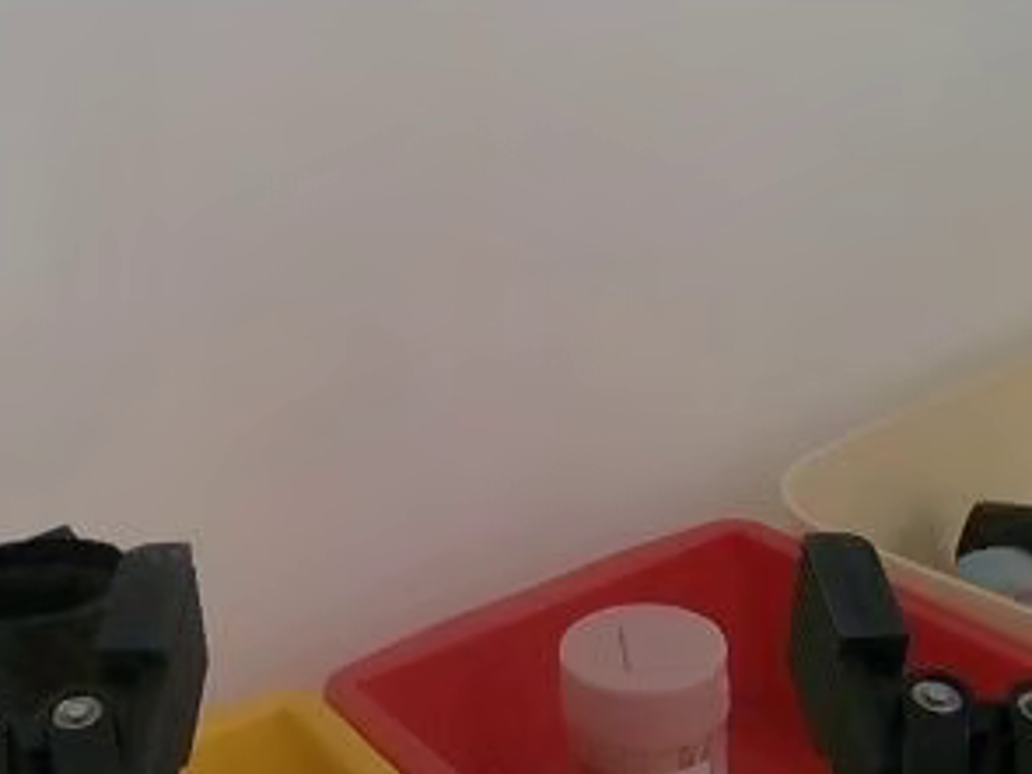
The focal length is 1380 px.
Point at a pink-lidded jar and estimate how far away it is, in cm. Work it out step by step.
Pixel: (645, 667)
Opposite edges: (571, 740), (725, 740)
Span in the image = 725 - 571 = 154 px
Real span ≈ 4.7 cm
Distance = focal length · real span / span in the image = 1380 · 4.7 / 154 = 42.1 cm
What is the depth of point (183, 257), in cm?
41.6
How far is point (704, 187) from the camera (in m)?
0.533
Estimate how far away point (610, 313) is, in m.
0.523
